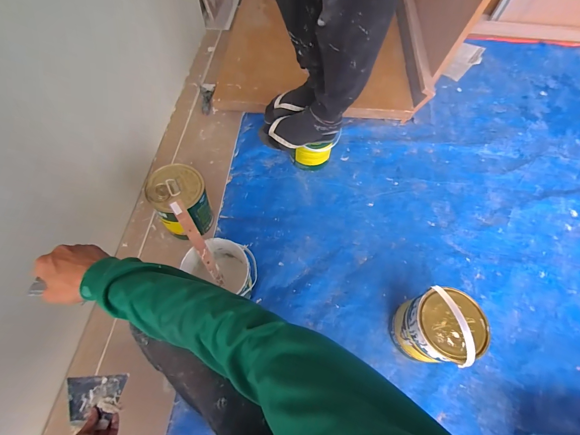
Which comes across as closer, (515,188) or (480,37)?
(515,188)

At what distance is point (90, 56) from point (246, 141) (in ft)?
1.830

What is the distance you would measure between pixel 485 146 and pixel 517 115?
0.853ft

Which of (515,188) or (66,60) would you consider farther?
(515,188)

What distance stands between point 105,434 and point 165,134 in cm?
98.2

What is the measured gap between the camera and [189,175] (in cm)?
82.1

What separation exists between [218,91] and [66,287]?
0.991m

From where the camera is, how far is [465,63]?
1411mm

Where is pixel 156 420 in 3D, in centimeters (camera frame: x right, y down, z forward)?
(-34.1, 51.6, 72.2)

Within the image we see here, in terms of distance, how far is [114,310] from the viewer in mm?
361

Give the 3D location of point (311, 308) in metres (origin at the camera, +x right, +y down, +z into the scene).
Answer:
(0.065, 0.274, 0.865)

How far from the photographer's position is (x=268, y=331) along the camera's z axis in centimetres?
29.6

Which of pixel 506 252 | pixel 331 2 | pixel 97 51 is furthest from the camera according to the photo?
pixel 506 252

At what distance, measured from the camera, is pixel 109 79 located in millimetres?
848

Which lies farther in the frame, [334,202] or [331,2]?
[334,202]

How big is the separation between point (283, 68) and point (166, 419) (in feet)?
4.230

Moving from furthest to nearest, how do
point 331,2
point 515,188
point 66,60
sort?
point 515,188 > point 66,60 > point 331,2

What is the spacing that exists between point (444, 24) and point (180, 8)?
1083 mm

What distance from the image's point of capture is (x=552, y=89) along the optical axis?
1344mm

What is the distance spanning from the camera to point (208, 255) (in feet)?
2.404

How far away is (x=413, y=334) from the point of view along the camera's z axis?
69.1cm

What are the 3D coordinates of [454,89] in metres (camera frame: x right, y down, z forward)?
(0.773, -0.604, 1.350)

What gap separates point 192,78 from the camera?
1319mm
